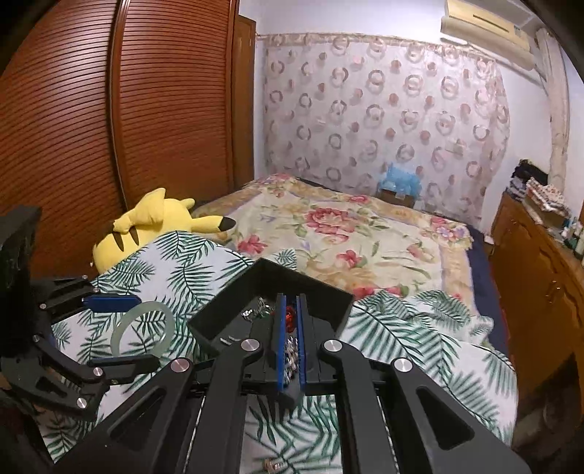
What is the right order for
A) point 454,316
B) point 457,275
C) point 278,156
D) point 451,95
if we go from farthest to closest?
point 278,156
point 451,95
point 457,275
point 454,316

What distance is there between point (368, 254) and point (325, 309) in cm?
67.5

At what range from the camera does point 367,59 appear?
4.336ft

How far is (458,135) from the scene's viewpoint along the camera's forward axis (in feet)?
4.183

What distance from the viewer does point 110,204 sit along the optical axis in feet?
2.387

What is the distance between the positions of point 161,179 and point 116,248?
49.7 cm

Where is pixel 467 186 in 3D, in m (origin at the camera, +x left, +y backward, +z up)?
(-1.490, -1.417, 0.500)

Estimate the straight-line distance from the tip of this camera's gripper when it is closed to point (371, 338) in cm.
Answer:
16.9

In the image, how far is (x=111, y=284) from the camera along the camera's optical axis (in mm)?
304

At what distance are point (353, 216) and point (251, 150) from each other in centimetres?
157.3

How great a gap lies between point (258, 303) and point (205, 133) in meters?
1.111

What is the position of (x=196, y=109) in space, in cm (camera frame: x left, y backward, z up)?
(48.4, -93.2, 70.7)

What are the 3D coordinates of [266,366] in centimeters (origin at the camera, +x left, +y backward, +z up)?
(0.9, -7.2, -4.3)

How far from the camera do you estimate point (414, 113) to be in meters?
1.405

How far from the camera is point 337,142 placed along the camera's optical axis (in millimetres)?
1850

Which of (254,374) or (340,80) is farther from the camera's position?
(340,80)

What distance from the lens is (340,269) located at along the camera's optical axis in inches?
30.30

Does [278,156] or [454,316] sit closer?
[454,316]

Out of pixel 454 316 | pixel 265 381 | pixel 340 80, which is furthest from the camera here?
pixel 340 80

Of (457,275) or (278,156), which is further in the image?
(278,156)

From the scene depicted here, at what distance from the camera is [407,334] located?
0.796ft

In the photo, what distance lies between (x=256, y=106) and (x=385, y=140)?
4.366 ft

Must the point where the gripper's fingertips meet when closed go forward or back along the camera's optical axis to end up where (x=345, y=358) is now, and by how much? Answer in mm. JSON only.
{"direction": "back", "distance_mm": 57}

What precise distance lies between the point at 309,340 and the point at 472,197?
2.096 m

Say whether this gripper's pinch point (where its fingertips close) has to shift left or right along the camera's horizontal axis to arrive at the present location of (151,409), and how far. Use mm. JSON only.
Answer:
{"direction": "left", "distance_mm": 46}

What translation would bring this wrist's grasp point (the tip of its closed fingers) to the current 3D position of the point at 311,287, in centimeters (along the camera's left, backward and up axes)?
(-2.2, -12.5, -1.0)

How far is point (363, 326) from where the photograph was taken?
26.0 centimetres
